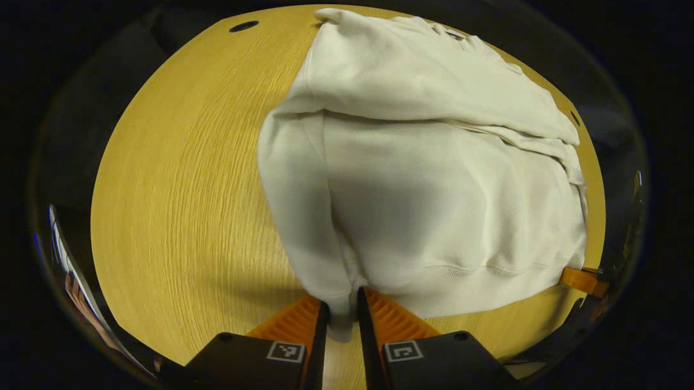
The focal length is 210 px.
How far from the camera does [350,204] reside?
0.15 meters

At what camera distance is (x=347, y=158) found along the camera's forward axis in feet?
0.50

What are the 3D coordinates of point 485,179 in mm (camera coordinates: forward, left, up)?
(163, -130, 19)

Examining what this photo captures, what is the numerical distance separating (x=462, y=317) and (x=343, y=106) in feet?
0.92

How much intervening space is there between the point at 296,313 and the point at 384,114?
175mm

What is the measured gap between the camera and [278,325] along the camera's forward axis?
88 mm

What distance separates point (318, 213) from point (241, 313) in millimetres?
134

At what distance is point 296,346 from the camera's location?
0.06 metres

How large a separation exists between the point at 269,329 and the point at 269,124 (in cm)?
15.7

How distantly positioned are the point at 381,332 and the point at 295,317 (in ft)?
0.17

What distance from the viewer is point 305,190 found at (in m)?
0.15

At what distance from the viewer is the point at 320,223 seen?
146 millimetres

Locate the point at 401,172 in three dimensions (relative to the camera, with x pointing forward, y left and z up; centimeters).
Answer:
(15.4, -4.2, 2.0)

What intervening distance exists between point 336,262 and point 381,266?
0.114ft

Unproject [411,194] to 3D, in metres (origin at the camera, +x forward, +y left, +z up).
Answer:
(0.153, -0.050, 0.001)

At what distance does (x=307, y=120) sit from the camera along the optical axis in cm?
15.2

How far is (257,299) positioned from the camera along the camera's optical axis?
0.482 ft

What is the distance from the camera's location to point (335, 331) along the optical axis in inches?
5.24
